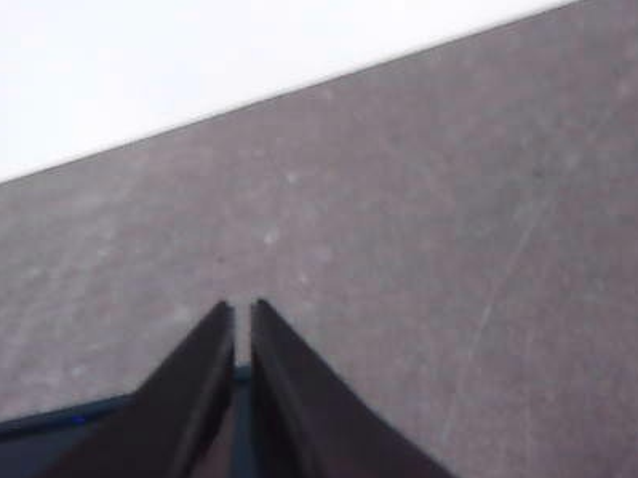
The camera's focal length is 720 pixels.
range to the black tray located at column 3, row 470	400 mm
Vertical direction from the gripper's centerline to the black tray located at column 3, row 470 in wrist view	down
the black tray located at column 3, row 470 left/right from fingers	left by 130 mm
